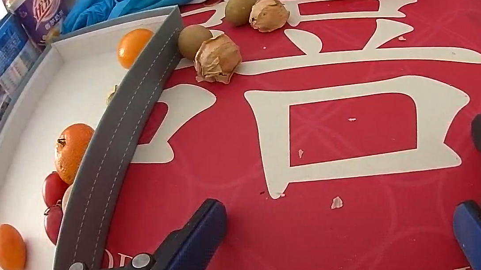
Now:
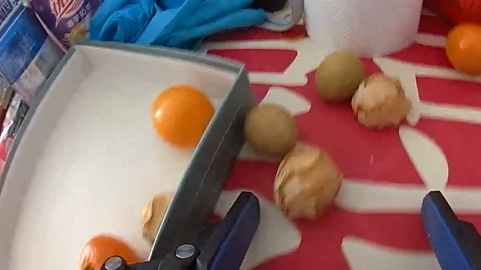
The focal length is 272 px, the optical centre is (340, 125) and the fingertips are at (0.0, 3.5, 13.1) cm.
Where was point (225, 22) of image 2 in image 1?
[164, 2]
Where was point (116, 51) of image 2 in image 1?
[87, 33]
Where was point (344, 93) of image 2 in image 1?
[243, 16]
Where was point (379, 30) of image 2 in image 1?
out of view
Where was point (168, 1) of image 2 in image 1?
out of view
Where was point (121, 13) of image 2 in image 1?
[89, 10]
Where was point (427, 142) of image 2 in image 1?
[305, 33]
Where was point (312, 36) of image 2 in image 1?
out of view
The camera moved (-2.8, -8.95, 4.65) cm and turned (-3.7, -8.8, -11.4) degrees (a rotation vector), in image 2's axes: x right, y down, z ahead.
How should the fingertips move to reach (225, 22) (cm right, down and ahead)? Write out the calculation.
In image 1: (164, 2)
Lens distortion: too large to triangulate
Depth ≈ 17.0 cm
Right of the camera ≈ -8.1 cm
Down from the camera ≈ -7.3 cm
From the fingertips = (right, down, depth) − fingertips = (-8.1, -7.3, 17.0) − (0.0, 3.5, 13.1) = (-8.1, -10.8, 3.9) cm
Between the fingers? no
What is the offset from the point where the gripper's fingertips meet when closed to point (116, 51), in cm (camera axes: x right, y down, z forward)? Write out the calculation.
In image 1: (87, 33)
Lens distortion: too large to triangulate
Depth ≈ 14.1 cm
Right of the camera ≈ -16.1 cm
Down from the camera ≈ -5.3 cm
From the fingertips = (right, down, depth) − fingertips = (-16.1, -5.3, 14.1) − (0.0, 3.5, 13.1) = (-16.1, -8.8, 1.0) cm
Between the fingers? no
